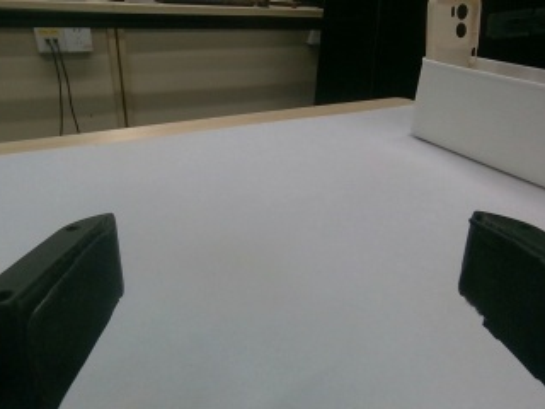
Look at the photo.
Input: What's the distance from my viewpoint to the case at pixel (453, 29)? Report lengths in millimeters.
Output: about 462 mm
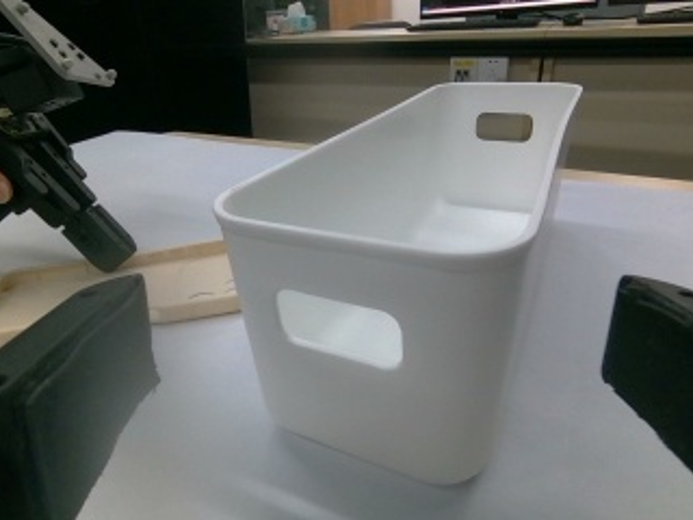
Input: What's the distance from my viewpoint to the bin at pixel (416, 269)? Report lengths in millimeters.
Output: about 115 mm
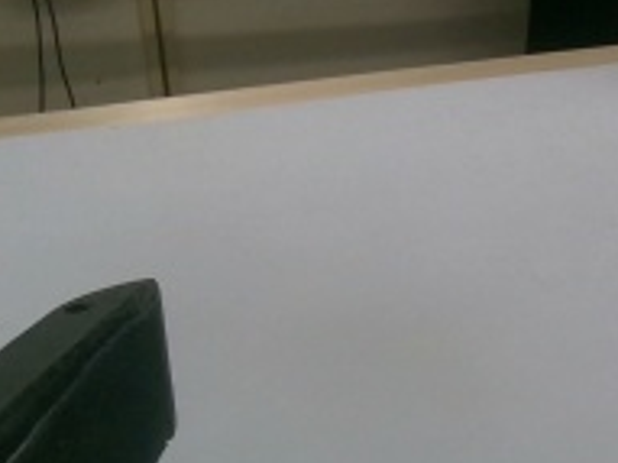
Input: What's the distance from my viewpoint to the spot at (244, 296)? Report lengths in millimeters.
Output: about 272 mm
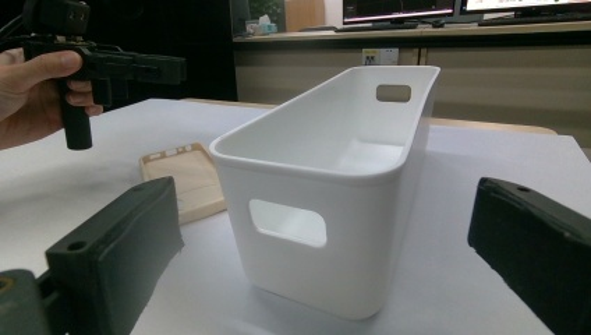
Input: What's the distance from my viewpoint to the case at pixel (184, 179)? Report lengths in millimeters.
Output: about 341 mm
